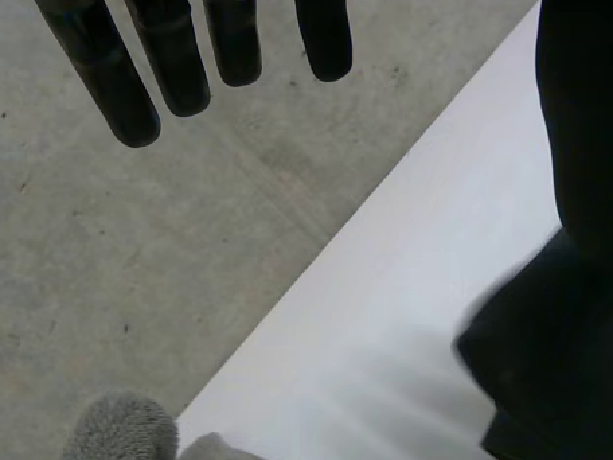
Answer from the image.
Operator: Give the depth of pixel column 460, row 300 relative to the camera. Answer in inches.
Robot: 12.1 inches
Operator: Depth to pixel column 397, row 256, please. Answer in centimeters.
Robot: 42.4 centimeters
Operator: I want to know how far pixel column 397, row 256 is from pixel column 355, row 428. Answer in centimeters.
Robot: 16.5 centimeters
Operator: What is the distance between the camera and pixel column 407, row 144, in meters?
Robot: 0.637 meters
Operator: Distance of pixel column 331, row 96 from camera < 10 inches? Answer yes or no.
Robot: no
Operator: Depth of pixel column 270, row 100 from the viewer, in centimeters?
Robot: 57.9 centimeters
